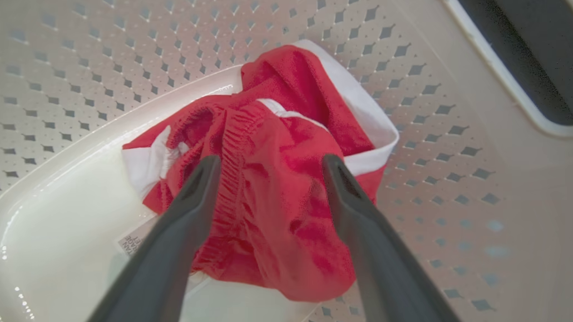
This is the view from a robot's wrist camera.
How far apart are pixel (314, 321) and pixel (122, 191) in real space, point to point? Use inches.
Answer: Approximately 6.5in.
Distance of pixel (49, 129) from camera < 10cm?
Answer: No.
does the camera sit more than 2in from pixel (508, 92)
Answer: Yes.
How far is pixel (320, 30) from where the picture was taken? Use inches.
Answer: Approximately 6.2in.
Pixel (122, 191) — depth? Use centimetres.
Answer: Approximately 19.8cm.
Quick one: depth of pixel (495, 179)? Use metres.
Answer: Approximately 0.127m.
